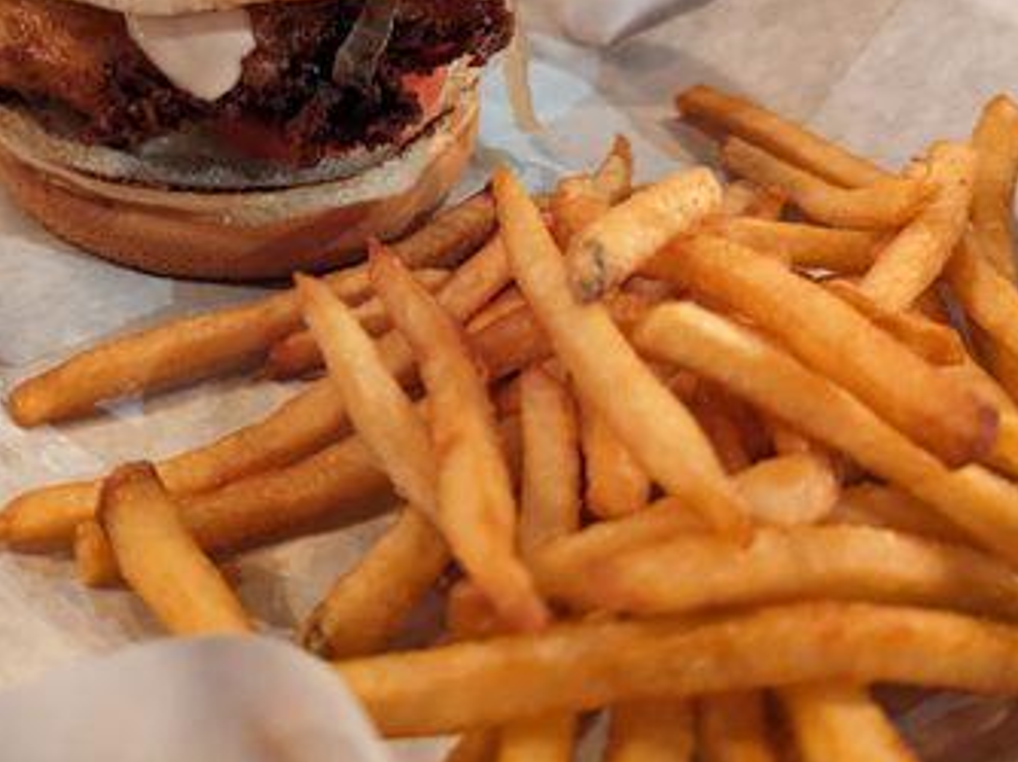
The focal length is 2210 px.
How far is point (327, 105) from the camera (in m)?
0.40
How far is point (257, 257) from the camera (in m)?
0.42
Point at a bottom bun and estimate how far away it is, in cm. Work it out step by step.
Location: (230, 214)
Opposite edges: (16, 202), (449, 190)
Size in the image = √((449 − 16)² + (202 − 190)²) = 433 px
Physical size ≈ 8.2 cm
Distance from the camera = focal length × physical size ÷ size in the image = 2210 × 8.2 ÷ 433 = 41.9 cm
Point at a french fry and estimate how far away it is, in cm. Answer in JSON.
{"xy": [702, 665], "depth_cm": 29.7}
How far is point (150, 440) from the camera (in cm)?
38.5
